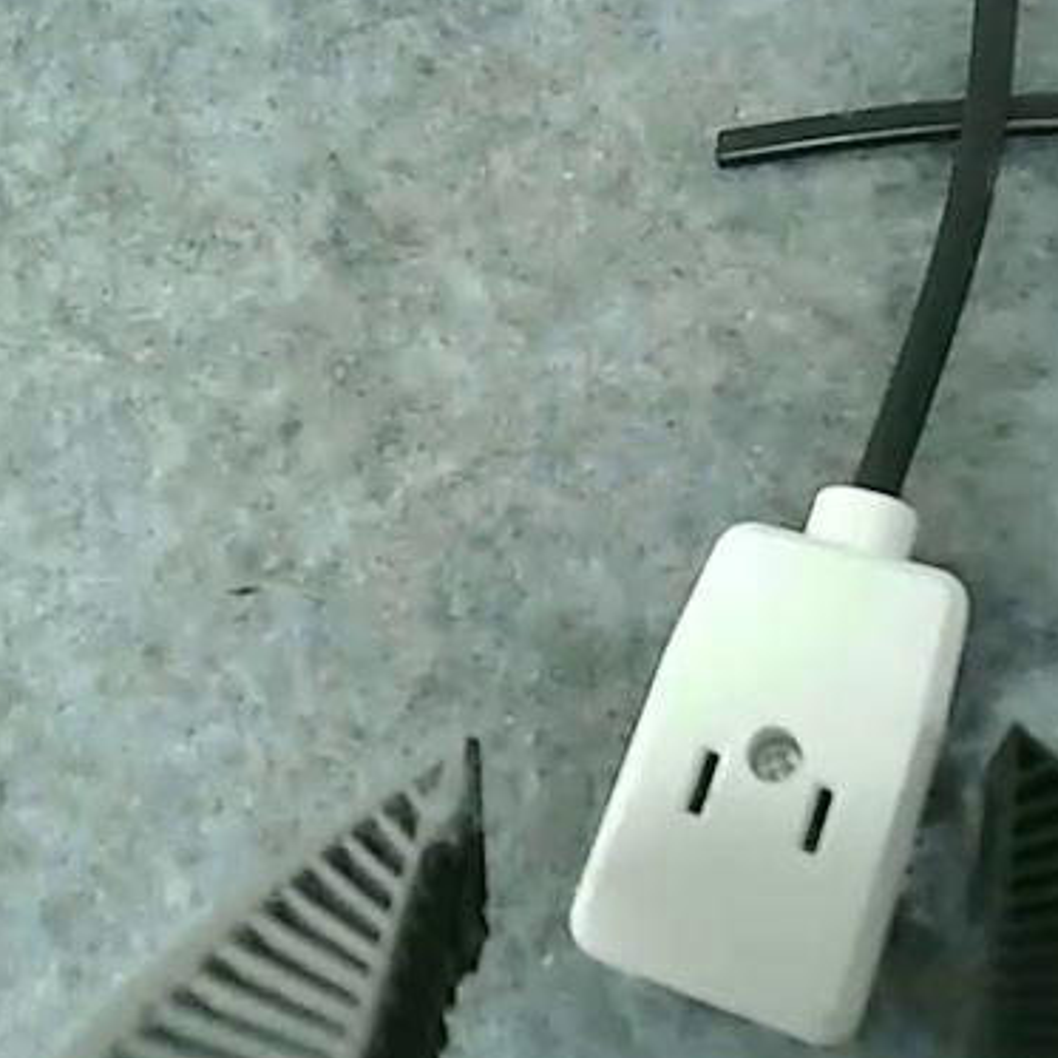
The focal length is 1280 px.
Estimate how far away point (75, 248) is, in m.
0.184
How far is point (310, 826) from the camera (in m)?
0.156
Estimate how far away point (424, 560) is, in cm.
16.2
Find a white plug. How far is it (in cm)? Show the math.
Location: (744, 875)
Endpoints: (704, 1000), (872, 494)
Span in the image = √((872 − 704)² + (1000 − 494)²) = 533 px
Physical span ≈ 5.4 cm
Distance = focal length × physical span ÷ span in the image = 1280 × 5.4 ÷ 533 = 13.0 cm
